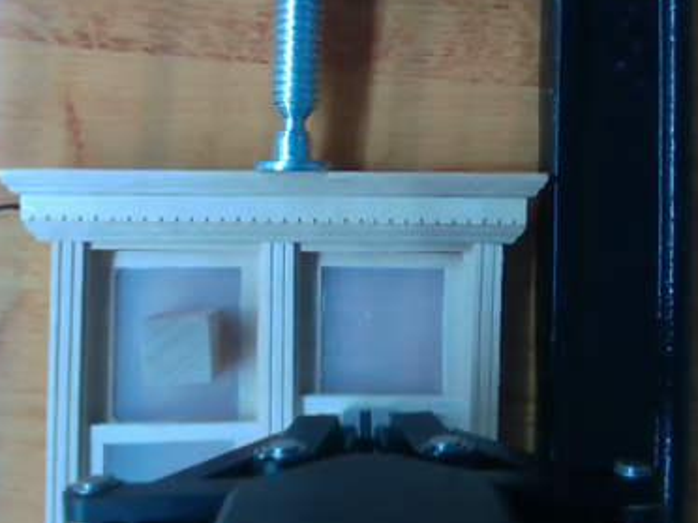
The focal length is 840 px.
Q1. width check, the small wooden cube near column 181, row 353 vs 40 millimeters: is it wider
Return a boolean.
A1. false

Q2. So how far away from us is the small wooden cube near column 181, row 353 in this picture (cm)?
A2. approximately 25 centimeters

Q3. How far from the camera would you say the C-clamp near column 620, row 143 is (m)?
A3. approximately 0.26 meters

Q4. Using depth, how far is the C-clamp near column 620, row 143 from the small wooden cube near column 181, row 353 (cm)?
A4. approximately 15 centimeters

